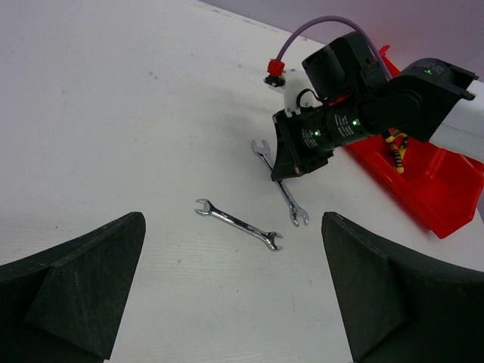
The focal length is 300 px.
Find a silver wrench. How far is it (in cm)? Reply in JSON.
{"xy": [268, 237], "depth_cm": 45.1}
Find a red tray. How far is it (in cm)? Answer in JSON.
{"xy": [439, 185], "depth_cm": 67.5}
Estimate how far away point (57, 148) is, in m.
0.382
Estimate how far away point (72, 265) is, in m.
0.089
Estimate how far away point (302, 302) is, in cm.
43.2
